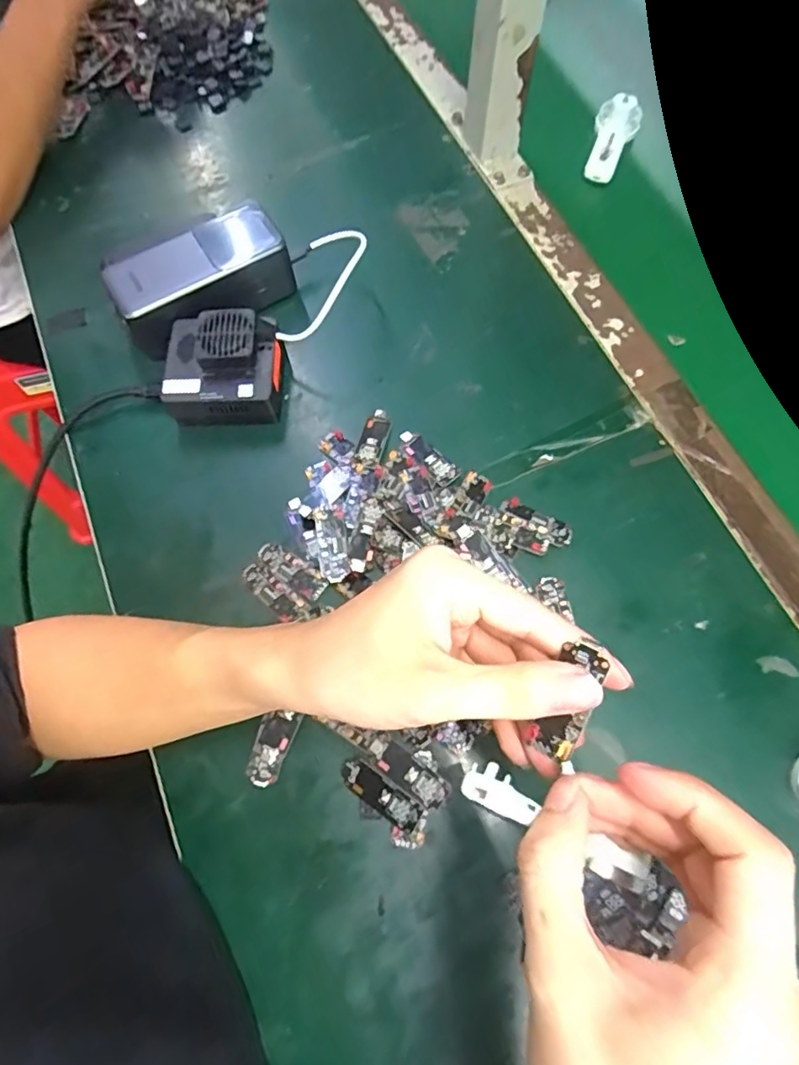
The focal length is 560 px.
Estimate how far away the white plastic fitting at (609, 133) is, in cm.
50.7
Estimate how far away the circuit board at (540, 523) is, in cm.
38.1
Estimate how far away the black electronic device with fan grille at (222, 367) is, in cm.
41.1
